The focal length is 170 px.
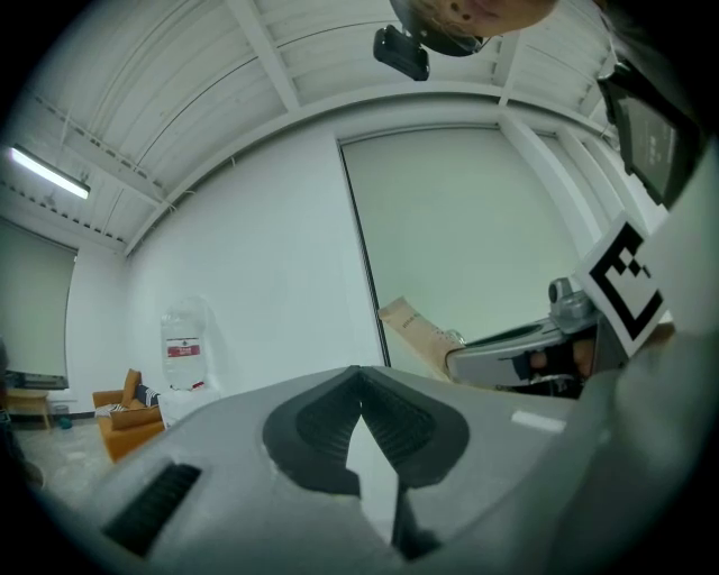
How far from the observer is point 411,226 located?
3.189 feet

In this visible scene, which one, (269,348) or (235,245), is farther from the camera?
(235,245)

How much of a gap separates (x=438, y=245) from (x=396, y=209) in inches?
13.90

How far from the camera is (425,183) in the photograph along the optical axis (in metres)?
1.02

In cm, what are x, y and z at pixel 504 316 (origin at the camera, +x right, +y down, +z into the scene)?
(80.7, 17.0, 76.3)

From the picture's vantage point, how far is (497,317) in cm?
77.1

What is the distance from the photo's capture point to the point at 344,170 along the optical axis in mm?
1078

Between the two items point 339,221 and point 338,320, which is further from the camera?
point 339,221

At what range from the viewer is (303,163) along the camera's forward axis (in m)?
1.03

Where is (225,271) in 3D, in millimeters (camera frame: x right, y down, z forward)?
(-884, -94, 947)

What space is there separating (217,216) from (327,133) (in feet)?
3.74

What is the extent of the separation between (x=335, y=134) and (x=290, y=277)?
1306 millimetres

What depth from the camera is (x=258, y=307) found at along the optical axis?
0.83 m

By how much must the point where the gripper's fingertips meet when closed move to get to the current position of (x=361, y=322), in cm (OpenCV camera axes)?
(0.0, 10.7, 60.4)

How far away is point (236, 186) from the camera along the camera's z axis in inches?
45.33

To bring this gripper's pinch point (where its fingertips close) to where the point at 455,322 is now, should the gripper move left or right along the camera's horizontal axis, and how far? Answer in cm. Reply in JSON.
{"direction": "right", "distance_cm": 49.6}

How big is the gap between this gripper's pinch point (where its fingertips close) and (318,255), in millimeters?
774

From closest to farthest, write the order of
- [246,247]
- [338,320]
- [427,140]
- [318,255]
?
[338,320] < [318,255] < [246,247] < [427,140]

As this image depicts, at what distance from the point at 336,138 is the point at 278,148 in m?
0.52

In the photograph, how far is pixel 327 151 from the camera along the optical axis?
102.2 cm

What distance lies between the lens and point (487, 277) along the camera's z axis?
827 mm

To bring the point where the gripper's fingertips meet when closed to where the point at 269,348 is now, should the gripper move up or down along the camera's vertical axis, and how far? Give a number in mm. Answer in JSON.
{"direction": "down", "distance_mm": 267}

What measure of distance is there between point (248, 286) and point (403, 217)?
101.6cm

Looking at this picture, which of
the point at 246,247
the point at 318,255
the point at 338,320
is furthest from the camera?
the point at 246,247

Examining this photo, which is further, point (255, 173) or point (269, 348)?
point (255, 173)

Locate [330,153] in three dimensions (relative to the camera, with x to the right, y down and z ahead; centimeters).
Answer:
(-20.0, -93.4, 100.8)

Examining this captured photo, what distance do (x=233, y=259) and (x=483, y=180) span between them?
1.83 meters
